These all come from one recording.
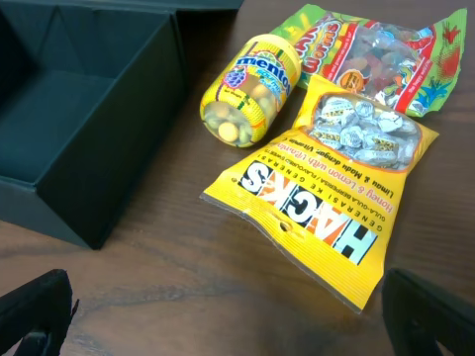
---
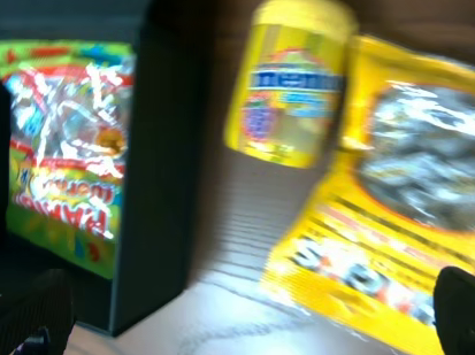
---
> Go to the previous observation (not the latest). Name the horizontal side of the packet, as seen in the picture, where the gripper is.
left
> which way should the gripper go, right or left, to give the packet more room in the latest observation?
right
